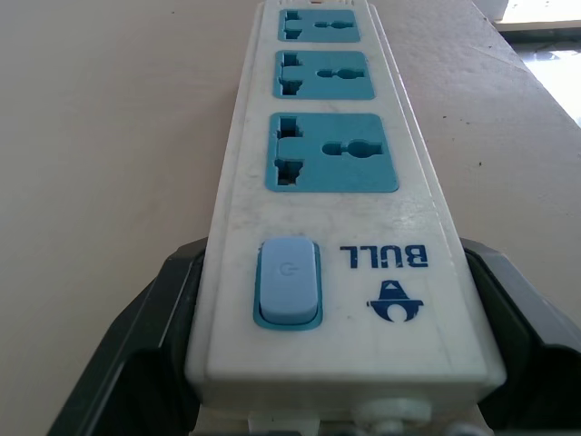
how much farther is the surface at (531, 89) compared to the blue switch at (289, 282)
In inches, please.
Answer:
4.2
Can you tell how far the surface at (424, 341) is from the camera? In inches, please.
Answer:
2.5
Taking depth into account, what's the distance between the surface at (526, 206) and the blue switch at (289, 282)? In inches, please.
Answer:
4.1
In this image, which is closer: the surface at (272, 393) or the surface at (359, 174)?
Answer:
surface at (272, 393)
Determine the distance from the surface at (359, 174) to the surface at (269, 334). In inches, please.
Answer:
1.8
